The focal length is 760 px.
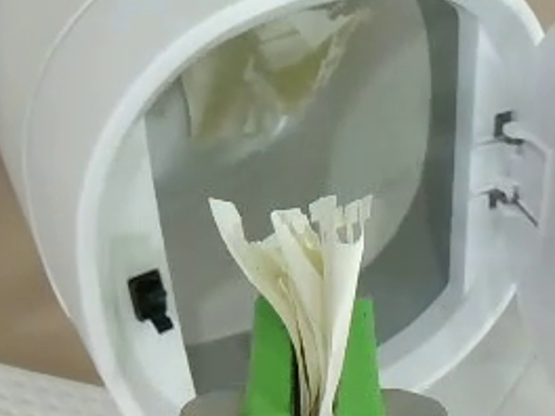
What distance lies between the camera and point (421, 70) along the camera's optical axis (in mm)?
245

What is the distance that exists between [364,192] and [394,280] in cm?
4.5

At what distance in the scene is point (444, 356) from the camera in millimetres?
224

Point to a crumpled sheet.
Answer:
(301, 263)

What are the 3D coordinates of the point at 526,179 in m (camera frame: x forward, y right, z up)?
(0.198, 0.067, 0.007)

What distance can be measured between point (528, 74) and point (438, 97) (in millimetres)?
52

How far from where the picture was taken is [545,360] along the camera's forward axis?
207 mm

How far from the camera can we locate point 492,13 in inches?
6.92

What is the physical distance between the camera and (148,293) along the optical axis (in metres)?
0.16

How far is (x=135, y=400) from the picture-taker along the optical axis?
0.550 feet

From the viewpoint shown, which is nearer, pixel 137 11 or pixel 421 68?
pixel 137 11

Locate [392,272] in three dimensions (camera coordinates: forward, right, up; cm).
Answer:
(25.2, 3.8, -2.2)

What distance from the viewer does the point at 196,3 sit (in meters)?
0.14

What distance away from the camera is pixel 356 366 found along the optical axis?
0.12 meters

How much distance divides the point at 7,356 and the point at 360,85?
185 mm

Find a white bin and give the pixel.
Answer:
(228,137)

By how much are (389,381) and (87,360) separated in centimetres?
16.0

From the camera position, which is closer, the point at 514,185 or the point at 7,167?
the point at 514,185

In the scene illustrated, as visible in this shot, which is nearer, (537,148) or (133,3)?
(133,3)
